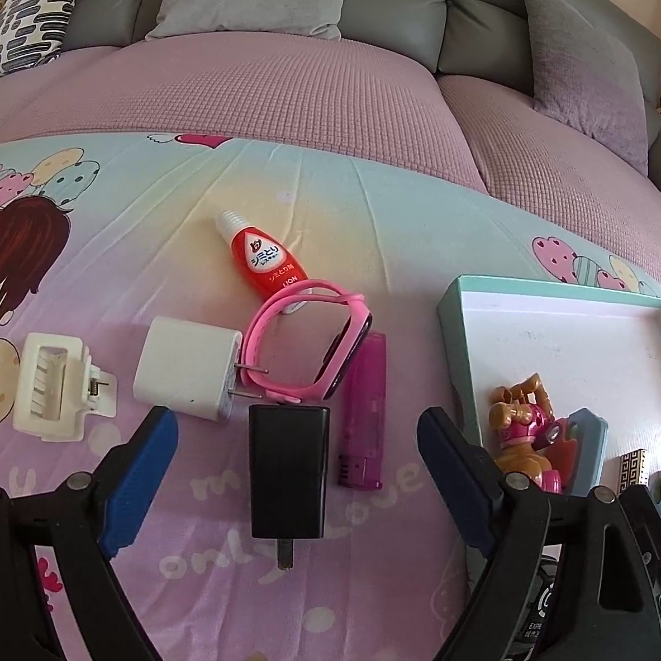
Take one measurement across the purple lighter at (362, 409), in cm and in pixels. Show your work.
Real span ~ 2.0 cm
Endpoints: (342, 409), (385, 411)
Span in the image = sqrt((385 - 342)**2 + (411 - 409)**2) = 43 px
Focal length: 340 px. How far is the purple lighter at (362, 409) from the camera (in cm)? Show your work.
Distance = focal length * real span / span in the image = 340 * 2.0 / 43 = 15.8 cm
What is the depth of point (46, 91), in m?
0.384
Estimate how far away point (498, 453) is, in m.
0.147
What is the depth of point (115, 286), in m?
0.184
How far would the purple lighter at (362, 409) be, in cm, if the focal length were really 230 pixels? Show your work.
Distance = focal length * real span / span in the image = 230 * 2.0 / 43 = 10.7 cm
